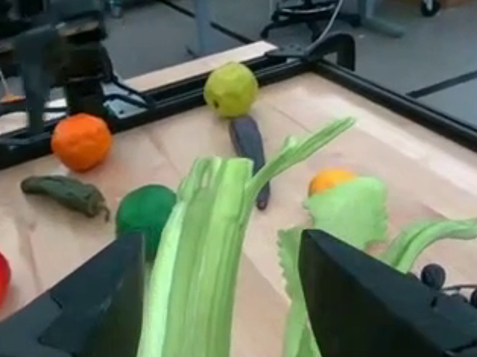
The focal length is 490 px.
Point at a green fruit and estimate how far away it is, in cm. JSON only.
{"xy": [230, 84], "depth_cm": 64.8}
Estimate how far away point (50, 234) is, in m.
0.525
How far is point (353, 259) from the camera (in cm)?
8.7
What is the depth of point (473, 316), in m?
0.065
